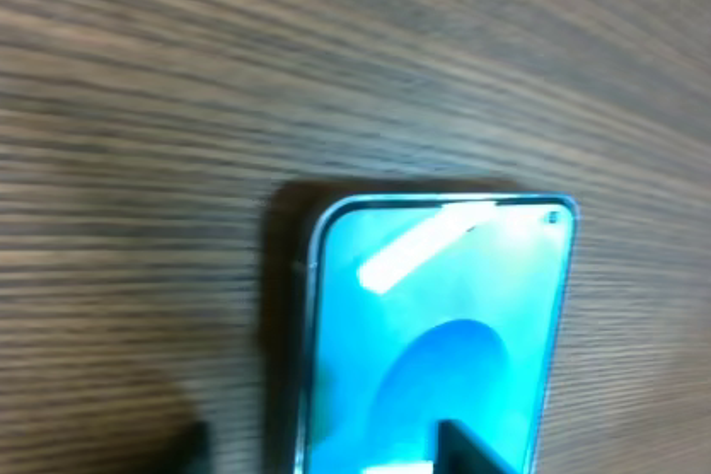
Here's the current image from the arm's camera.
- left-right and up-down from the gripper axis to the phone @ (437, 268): right 2.1 cm; up 2.5 cm
